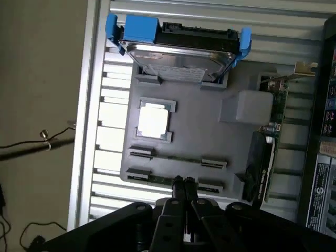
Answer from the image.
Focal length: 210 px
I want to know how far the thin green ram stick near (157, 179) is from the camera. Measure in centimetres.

About 31.9 centimetres

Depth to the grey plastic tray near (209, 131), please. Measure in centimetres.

About 31.5 centimetres

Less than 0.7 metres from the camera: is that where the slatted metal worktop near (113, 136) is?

Yes

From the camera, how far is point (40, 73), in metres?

About 1.172 metres

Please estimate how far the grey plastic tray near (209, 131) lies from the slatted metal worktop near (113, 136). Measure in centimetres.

About 15.3 centimetres

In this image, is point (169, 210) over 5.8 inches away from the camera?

No

